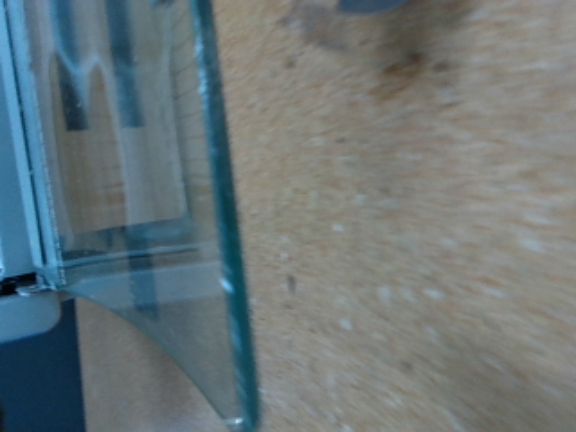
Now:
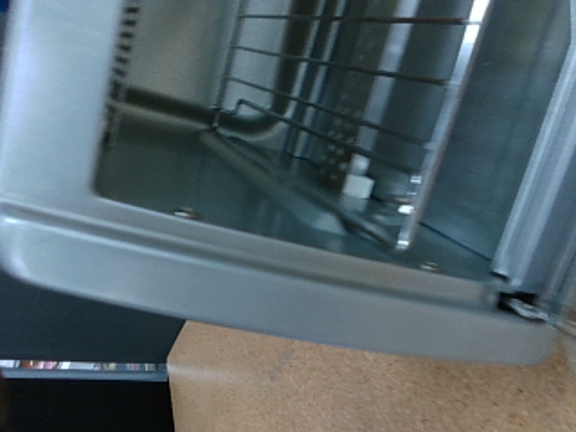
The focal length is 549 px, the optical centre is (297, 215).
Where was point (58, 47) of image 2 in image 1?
out of view
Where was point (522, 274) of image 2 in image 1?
[5, 263]
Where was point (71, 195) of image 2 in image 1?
out of view
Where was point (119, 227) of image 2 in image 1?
out of view
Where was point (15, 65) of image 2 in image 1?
out of view
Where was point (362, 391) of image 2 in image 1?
[148, 402]
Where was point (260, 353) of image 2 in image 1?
[111, 407]
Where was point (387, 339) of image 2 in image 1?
out of view
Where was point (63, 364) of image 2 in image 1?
out of view
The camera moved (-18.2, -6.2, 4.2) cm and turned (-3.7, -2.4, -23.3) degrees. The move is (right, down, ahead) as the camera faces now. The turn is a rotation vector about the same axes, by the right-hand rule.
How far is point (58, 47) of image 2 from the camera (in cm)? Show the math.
In image 1: out of view, so can't triangulate
Estimated depth ≈ 13.4 cm
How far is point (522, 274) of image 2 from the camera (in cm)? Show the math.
In image 1: (5, 263)
Lens distortion: small
Corrected for the turn = (5, 263) rotated by (3.7, 2.4, 23.3) degrees = (44, 115)
Disparity in x = 44 - 522 = -478 px
Pixels from centre = 44 - 297 = -253 px
Depth = (focal length · move right - pixels from centre · move ahead) / disparity = (549 · (-18.2) - (-253) · 4.2) / (-478) = (-9991.8 - (-1062.6)) / (-478) = -8929.2 / (-478) = 18.7 cm
